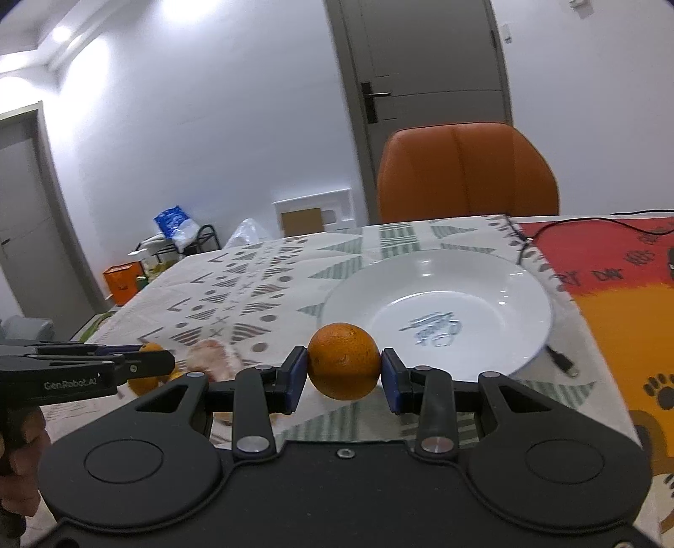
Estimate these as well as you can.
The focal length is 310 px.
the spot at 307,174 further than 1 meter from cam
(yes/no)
yes
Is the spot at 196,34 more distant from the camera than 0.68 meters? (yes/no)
yes
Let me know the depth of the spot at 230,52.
approx. 1.38 meters
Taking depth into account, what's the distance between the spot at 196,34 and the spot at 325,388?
approx. 2.13 meters
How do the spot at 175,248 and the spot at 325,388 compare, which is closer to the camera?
the spot at 325,388
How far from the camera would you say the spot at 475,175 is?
approx. 0.73 meters
